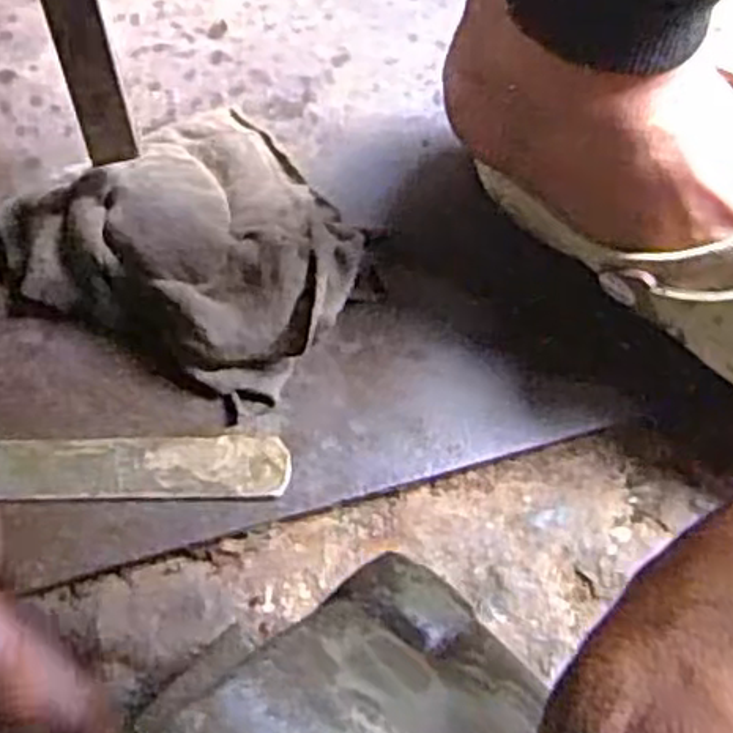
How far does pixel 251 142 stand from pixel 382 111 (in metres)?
0.067

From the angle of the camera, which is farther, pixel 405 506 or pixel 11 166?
pixel 11 166

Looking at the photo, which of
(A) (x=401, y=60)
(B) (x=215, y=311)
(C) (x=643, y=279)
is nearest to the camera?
(C) (x=643, y=279)

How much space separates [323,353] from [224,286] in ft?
0.157

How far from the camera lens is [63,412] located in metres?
0.383

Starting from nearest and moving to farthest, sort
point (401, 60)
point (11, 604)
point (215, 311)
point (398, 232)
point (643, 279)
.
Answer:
1. point (11, 604)
2. point (643, 279)
3. point (215, 311)
4. point (398, 232)
5. point (401, 60)

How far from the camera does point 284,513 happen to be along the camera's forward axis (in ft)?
1.192

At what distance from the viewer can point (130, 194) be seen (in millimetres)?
394

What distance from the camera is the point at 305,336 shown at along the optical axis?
37.5 centimetres

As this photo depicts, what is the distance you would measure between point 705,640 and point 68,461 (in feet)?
0.924

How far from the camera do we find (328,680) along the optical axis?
18.0cm

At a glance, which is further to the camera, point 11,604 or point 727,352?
point 727,352

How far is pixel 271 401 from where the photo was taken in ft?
1.245

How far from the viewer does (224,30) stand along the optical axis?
1.571ft

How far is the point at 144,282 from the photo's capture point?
375 mm

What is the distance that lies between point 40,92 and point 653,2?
0.959ft

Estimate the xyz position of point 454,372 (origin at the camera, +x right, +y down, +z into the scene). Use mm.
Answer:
(34, 2, 388)

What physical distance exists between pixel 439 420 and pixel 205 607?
109 mm

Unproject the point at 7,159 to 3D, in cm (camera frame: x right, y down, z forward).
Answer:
(-15.8, -9.1, 44.0)

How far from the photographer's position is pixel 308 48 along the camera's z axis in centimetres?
47.3

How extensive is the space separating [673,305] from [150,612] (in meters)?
0.211

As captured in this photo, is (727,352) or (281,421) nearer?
(727,352)

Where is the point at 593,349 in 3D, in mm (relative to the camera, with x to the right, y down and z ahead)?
(89, -7, 392)
